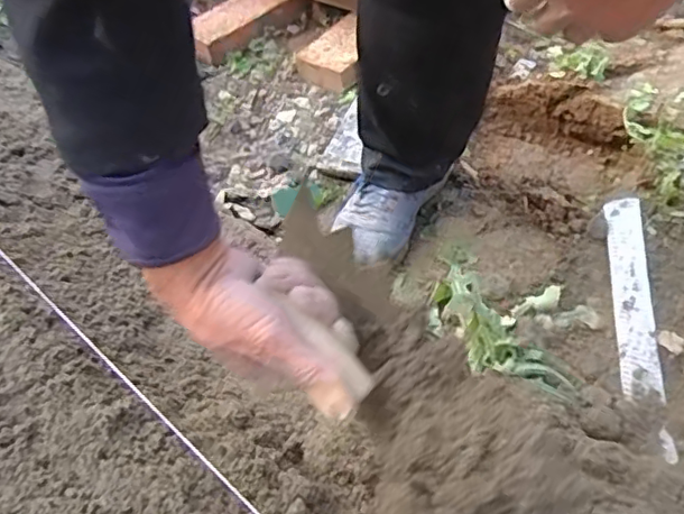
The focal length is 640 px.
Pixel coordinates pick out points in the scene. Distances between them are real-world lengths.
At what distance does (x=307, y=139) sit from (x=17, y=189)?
1.423 feet

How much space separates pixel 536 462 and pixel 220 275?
227mm

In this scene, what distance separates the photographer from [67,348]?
54.9 cm

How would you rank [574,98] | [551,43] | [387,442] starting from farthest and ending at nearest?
[551,43], [574,98], [387,442]

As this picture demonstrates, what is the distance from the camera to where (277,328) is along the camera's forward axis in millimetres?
402

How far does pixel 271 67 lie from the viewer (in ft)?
3.925

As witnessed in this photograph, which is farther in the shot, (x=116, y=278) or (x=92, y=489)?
(x=116, y=278)

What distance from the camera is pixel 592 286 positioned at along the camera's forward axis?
2.586 ft

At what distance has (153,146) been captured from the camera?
1.224ft

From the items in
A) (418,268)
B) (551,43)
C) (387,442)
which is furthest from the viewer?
(551,43)

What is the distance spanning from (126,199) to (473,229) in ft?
1.805

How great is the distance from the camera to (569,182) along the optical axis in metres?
0.916

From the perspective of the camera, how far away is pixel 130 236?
1.317 feet

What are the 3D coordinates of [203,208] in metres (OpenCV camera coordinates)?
(-0.088, -0.031, 0.410)

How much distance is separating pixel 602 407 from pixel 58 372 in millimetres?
522

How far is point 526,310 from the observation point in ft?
2.464

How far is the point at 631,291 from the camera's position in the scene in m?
0.750

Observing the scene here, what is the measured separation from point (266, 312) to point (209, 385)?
22.3 cm

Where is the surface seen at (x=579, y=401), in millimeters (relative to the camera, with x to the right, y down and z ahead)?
(247, 150, 670)

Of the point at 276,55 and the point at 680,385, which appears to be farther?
the point at 276,55

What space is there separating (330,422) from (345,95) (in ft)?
2.247

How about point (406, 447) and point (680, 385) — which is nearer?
point (406, 447)

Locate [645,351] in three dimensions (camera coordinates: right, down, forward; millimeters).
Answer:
(334, 104, 706)
